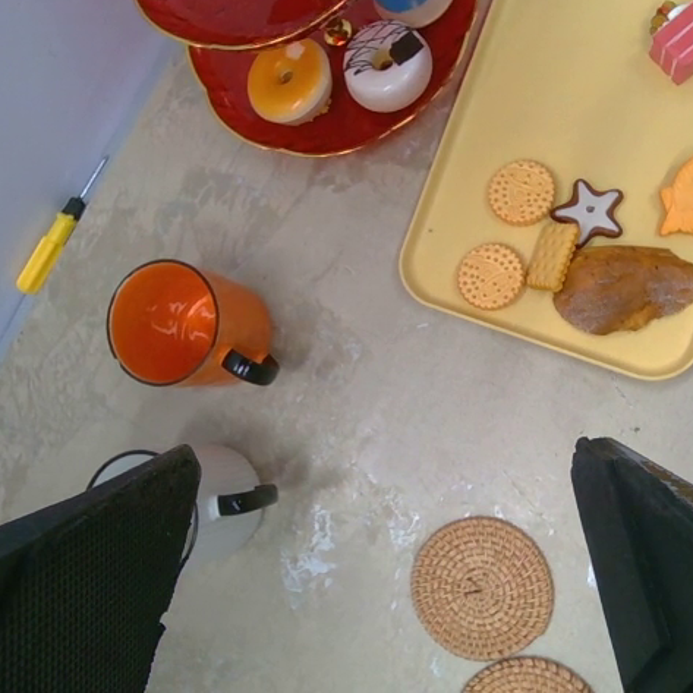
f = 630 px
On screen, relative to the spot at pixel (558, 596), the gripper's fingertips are higher.
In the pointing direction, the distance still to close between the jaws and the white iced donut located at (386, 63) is 387 millimeters.
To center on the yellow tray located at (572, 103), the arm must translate right.
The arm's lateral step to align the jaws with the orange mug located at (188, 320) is 175 millimeters to the left.
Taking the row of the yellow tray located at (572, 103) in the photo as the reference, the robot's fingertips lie below it.
